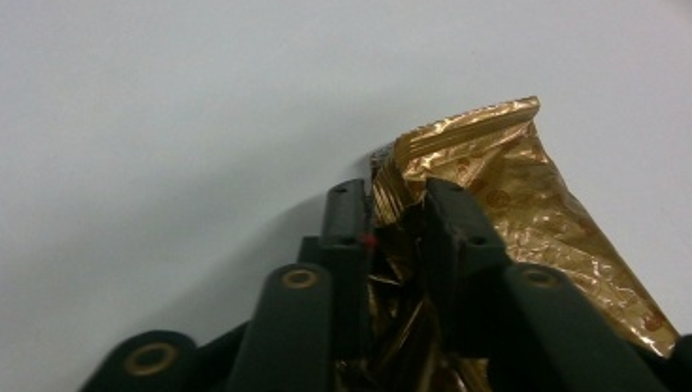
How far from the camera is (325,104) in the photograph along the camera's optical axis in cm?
13.2

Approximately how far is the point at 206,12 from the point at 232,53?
21 mm

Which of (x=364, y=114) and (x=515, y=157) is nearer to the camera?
(x=515, y=157)

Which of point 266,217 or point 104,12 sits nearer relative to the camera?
point 266,217

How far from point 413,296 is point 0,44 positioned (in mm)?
143

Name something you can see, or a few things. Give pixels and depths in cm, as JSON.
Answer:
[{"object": "crinkled foil", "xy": [530, 210], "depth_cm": 9.4}]

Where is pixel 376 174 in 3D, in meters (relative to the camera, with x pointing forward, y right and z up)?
(0.102, 0.008, 0.005)

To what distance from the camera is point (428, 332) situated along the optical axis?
0.084m

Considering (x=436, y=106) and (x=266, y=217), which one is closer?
(x=266, y=217)

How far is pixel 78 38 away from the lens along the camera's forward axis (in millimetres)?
132

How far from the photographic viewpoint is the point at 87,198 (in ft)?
0.362

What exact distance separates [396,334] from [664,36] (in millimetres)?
174

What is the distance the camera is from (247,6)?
146mm

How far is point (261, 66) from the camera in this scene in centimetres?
13.6

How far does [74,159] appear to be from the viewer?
11.5cm

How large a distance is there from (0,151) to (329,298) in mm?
107

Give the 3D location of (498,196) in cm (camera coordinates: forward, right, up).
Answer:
(9.6, 3.6, 0.0)

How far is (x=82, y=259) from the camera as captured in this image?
4.08 inches
